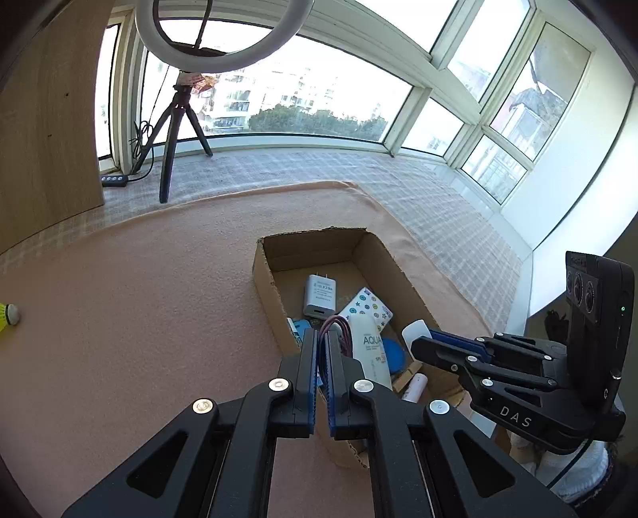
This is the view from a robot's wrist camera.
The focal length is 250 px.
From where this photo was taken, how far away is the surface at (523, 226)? 109.2cm
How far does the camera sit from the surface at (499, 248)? 75.0cm
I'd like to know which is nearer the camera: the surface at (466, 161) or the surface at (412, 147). the surface at (412, 147)
